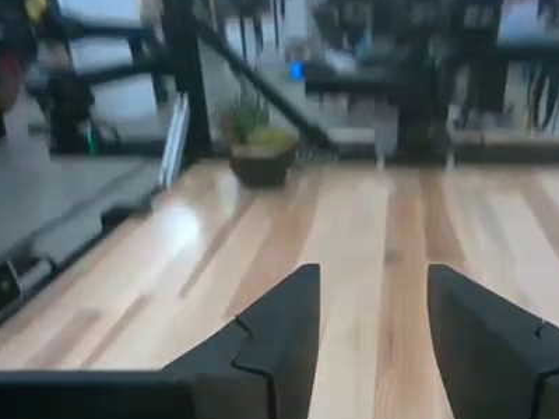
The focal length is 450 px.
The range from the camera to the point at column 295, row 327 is 2.9 in.
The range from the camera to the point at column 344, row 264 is 18.0 in.
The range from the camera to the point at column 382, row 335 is 14.0 in.
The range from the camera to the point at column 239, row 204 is 24.3 in.
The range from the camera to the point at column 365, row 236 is 19.9 in.
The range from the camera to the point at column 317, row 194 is 24.7 in.
